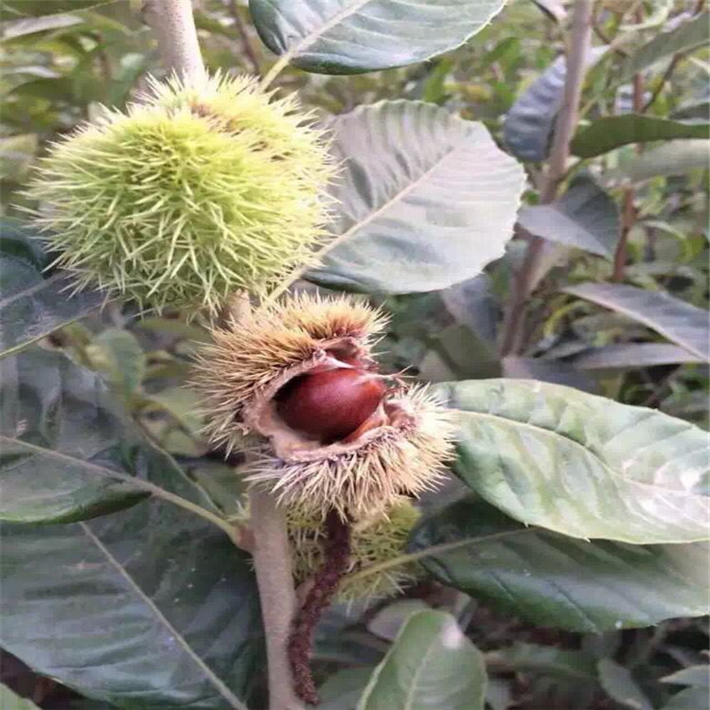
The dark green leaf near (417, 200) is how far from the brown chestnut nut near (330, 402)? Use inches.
3.3 in
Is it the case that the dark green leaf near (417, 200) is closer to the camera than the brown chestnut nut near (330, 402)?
no
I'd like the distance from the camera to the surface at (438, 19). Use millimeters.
292 mm
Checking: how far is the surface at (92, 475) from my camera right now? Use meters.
0.295 m
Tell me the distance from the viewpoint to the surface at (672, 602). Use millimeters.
285 mm
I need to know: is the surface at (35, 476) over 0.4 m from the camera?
no
